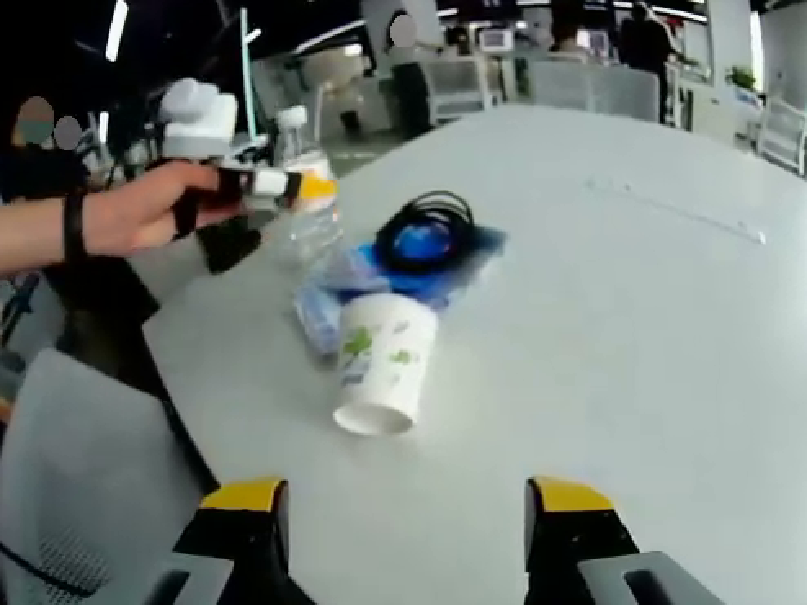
Operator: How long is the paper cup at <387, 332> in actual size (centimeters)? A rough figure will do.
Robot: It measures roughly 10 cm.
Operator: Before the grasp: does the paper cup at <387, 332> fit within a 2 cm grip aperture? Reply YES or NO.
Robot: NO
